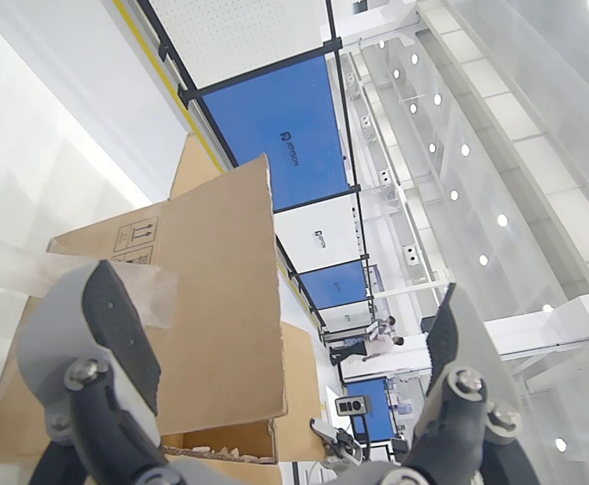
What distance separates pixel (217, 41) from the camera, in centimeters?
Answer: About 220 cm.
farther from camera: pixel (302, 118) or pixel (563, 481)?
Answer: Pixel (563, 481).
Looking at this photo, is pixel (516, 339) or pixel (396, 278) farther from where the picture was taken?
Answer: Pixel (396, 278).
Depth of pixel (519, 63) from the viewer, in centimeters?
Answer: About 534 cm.
Depth reading at pixel (499, 172), in centimeters?
Answer: About 566 cm.
